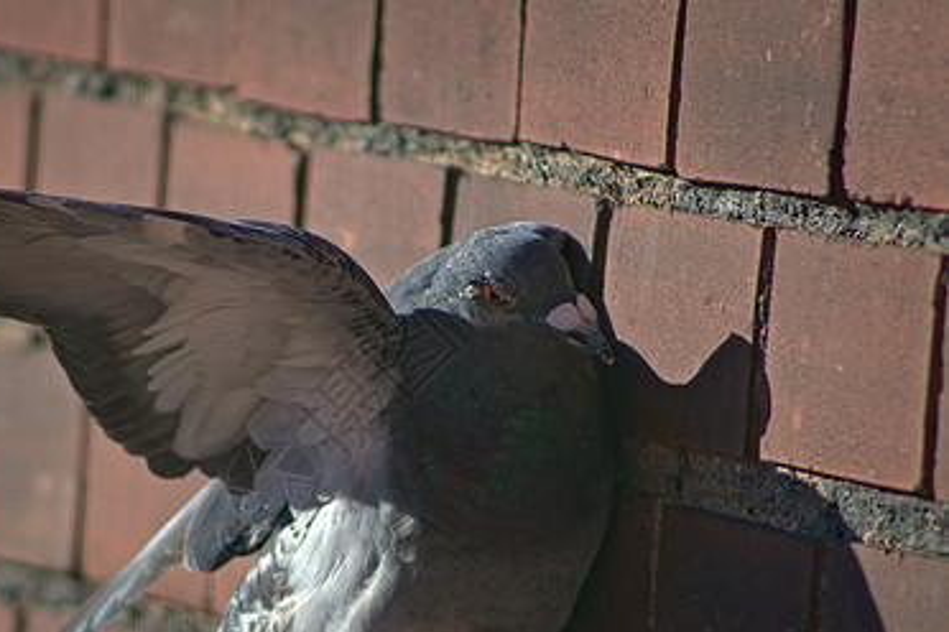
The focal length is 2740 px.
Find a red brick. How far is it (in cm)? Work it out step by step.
Pixel: (850, 358)
Opposite edges: (845, 243), (853, 477)
Size in pixels = sqrt((853 - 845)**2 + (477 - 243)**2) = 234 px
True size ~ 6.6 cm
Distance from the camera = focal length * true size / size in pixels = 2740 * 6.6 / 234 = 77.3 cm
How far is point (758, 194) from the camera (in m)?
0.80
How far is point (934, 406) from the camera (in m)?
0.75
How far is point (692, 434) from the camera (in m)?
0.82
